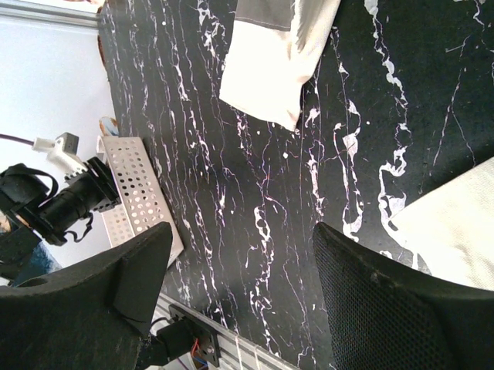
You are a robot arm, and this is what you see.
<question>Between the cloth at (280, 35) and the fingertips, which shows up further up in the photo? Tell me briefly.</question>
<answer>In the photo, the cloth at (280, 35) appears further up.</answer>
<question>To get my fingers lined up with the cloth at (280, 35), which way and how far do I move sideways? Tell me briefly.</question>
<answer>Probably 3.2 centimeters right.</answer>
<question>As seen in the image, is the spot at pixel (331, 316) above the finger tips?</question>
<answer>No.</answer>
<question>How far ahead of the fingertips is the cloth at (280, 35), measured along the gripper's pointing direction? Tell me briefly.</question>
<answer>20.6 centimeters forward.</answer>
